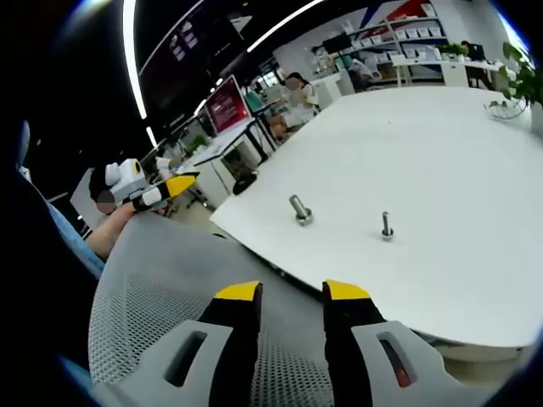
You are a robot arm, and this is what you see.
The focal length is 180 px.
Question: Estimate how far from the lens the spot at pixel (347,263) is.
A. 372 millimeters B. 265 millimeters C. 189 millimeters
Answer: B.

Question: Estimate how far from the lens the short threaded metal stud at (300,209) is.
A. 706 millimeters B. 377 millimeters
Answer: B.

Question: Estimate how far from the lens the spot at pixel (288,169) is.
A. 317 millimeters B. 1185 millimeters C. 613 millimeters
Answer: C.

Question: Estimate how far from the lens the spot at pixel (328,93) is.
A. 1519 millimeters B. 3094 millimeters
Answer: B.

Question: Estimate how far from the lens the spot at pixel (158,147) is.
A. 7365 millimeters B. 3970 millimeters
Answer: B.

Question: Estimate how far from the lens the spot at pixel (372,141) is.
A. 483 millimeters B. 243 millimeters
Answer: A.

